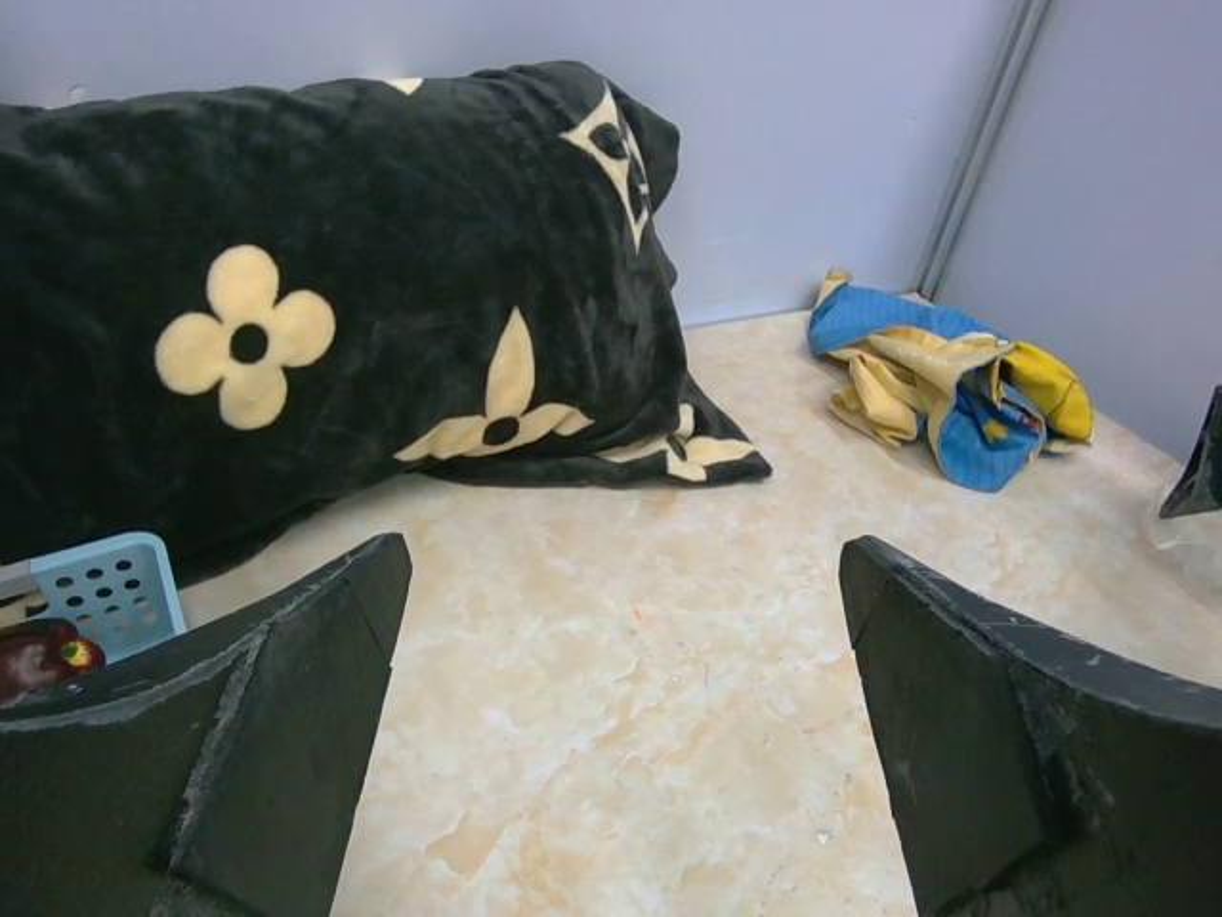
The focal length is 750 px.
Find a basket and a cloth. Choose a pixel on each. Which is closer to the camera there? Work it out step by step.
Basket: pixel (111, 583), depth ≈ 43.5 cm
Cloth: pixel (995, 402), depth ≈ 68.8 cm
Compare the depths: 43.5 < 68.8
Closer to the camera: basket
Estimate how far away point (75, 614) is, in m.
0.432
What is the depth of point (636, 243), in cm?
61.3
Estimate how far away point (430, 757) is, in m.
0.436
